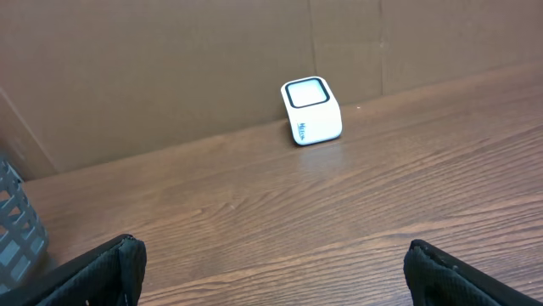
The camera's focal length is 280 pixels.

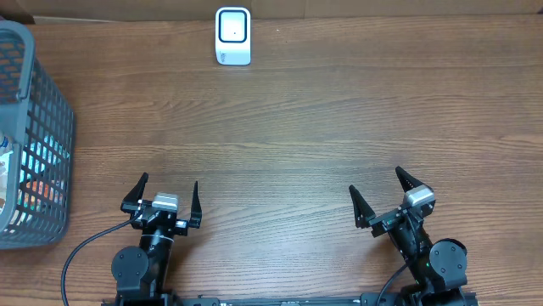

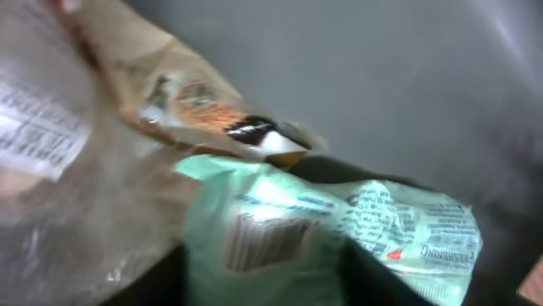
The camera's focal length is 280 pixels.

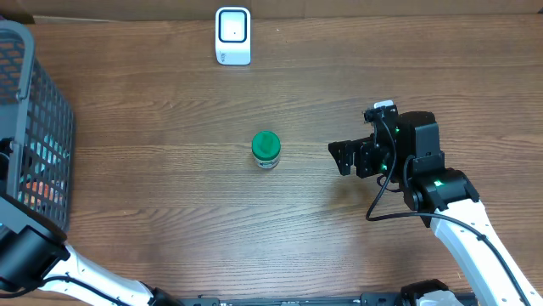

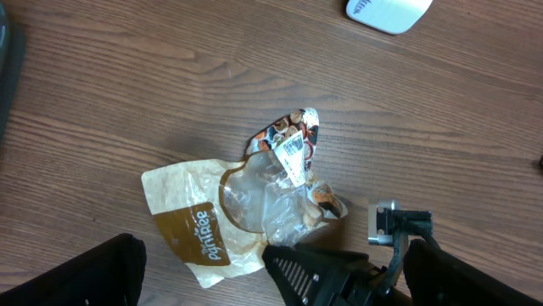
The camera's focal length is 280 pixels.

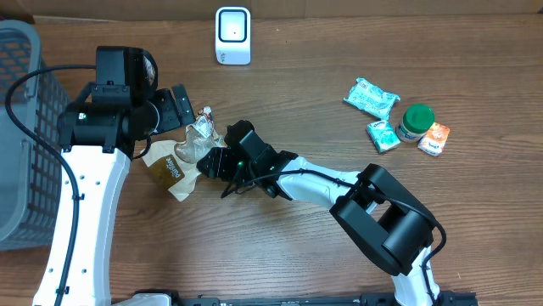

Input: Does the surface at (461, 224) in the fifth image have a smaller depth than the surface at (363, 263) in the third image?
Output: no
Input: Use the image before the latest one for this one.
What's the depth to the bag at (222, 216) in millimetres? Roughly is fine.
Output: about 293 millimetres
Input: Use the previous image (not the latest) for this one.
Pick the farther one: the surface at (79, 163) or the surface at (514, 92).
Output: the surface at (514, 92)
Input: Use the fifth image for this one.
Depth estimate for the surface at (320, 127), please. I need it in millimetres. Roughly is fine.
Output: about 350 millimetres
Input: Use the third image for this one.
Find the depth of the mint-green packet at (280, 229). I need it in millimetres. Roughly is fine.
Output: about 79 millimetres
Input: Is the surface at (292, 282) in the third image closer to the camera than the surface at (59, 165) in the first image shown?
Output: yes
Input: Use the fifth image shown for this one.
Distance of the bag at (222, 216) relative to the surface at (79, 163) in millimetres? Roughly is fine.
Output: about 173 millimetres
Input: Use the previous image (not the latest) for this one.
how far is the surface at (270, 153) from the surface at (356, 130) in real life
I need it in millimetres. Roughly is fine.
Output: about 124 millimetres
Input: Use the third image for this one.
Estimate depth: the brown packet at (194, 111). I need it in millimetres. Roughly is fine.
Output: about 91 millimetres
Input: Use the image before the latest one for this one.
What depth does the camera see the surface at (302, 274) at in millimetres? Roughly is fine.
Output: about 244 millimetres
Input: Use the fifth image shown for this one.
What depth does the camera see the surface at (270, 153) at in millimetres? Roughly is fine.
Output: about 312 millimetres
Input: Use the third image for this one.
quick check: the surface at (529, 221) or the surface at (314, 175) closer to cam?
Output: the surface at (314, 175)
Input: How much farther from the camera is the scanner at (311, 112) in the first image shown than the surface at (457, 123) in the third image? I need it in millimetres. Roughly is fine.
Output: 349 millimetres
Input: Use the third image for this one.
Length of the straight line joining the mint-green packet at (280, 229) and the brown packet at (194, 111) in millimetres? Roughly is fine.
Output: about 47 millimetres
